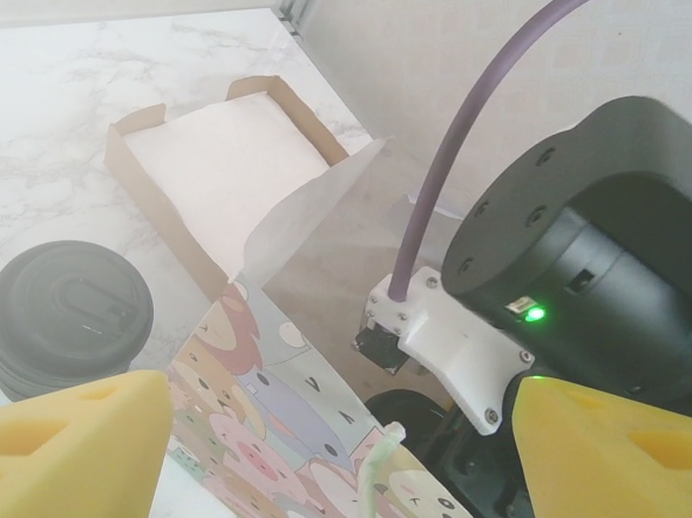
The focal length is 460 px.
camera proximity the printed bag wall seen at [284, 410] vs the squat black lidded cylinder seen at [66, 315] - the printed bag wall
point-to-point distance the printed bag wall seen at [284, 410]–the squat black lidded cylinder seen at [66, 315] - 15.6cm
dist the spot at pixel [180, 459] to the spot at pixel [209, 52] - 46.7cm
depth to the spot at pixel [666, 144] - 9.9cm
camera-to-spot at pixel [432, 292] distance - 20.5cm
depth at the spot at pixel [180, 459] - 33.7cm
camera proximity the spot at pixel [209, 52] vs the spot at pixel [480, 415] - the spot at pixel [480, 415]
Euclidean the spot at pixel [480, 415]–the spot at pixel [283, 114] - 43.6cm
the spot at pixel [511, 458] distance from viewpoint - 18.9cm
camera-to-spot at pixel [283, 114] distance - 53.3cm
